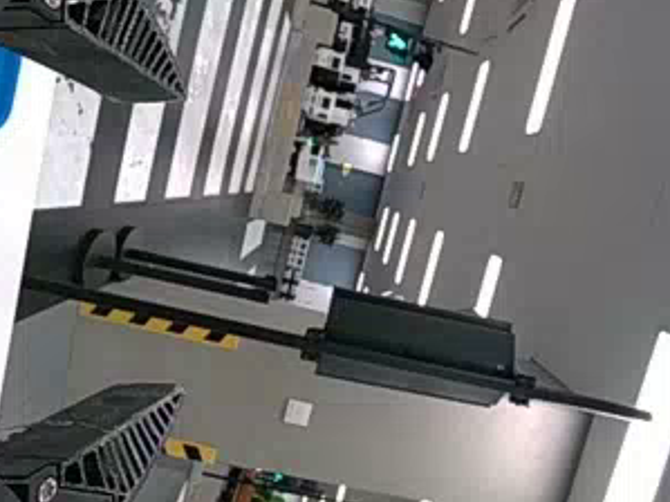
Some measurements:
Q: Need the farther of the point at (x=485, y=346) and the point at (x=601, y=234) from the camera.
Options: the point at (x=601, y=234) | the point at (x=485, y=346)
A: the point at (x=601, y=234)
Q: Say whether the point at (x=375, y=173) is located less than 500cm from the camera that shot this.
Options: Yes | No
A: No
Q: Depth order question: does the point at (x=101, y=166) come after the point at (x=375, y=279) going away from the camera?
Options: No | Yes
A: No
Q: Straight-line distance, the point at (x=375, y=173) to the point at (x=375, y=279)?
Options: 435cm | 267cm
A: 267cm
Q: From the camera's point of view, how much farther is the point at (x=207, y=247) than the point at (x=624, y=252)?
Options: 44cm | 200cm | 94cm | 21cm
A: 200cm
Q: Roughly how far is the point at (x=601, y=234) from the point at (x=624, y=252) in the actual scene?
Options: 39cm | 17cm | 26cm
A: 26cm
